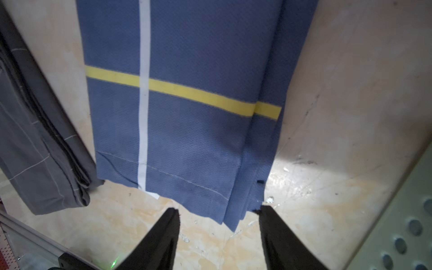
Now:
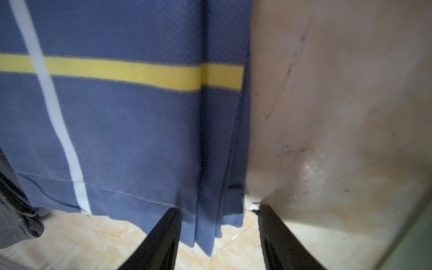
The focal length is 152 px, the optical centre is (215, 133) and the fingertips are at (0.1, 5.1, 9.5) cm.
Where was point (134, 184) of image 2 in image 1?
[186, 171]
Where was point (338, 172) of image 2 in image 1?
[331, 180]
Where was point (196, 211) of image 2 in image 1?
[230, 195]
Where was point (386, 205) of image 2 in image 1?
[361, 207]
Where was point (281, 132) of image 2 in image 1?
[297, 149]
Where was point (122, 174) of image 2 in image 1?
[179, 162]
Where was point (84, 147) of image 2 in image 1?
[155, 139]
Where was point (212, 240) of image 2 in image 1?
[237, 220]
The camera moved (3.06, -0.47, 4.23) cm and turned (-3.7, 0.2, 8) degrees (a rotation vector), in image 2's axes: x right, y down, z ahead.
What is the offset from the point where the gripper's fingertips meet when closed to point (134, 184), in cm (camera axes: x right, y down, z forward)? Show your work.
Match in image 1: (186, 171)
Lens distortion: small
Without the rotation = (186, 171) rotated by (3.7, -0.2, -8) degrees = (191, 164)
Shift in x = 191 - 134 = 57 px
Pixels from centre = 191 - 215 = -24 px
Depth = (focal length × move right - pixels from centre × move ahead) / shift = (152 × 3.06 - (-24) × 4.23) / 57 = (465.12 - (-101.52)) / 57 = 566.64 / 57 = 9.9 cm
Right of the camera ≈ -5.3 cm
Down from the camera ≈ 3.1 cm
From the fingertips = (right, down, depth) - fingertips = (-5.3, 3.1, 9.9) - (0.1, 5.1, 9.5) = (-5.4, -2.0, 0.4) cm
If I closed now, would that point be between the fingertips? no
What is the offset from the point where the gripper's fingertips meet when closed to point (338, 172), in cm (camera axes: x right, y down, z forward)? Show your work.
Match in image 1: (331, 180)
Lens distortion: small
Without the rotation = (331, 180) rotated by (3.7, -0.2, -8) degrees = (333, 153)
Shift in y = 153 - 172 = -19 px
Pixels from centre = 153 - 133 = 20 px
Depth = (focal length × move down - pixels from centre × move ahead) / shift = (152 × (-0.47) - 20 × 4.23) / (-19) = (-71.44 - 84.6) / (-19) = -156.04 / (-19) = 8.2 cm
Right of the camera = (x - centre x) × depth / focal length = (338 - 215) × 8.2 / 152 = 6.6 cm
Down from the camera = (y - centre y) × depth / focal length = (172 - 133) × 8.2 / 152 = 2.1 cm
From the fingertips = (right, down, depth) - fingertips = (6.6, 2.1, 8.2) - (0.1, 5.1, 9.5) = (6.5, -3.0, -1.3) cm
If I closed now, would that point be between the fingertips? no
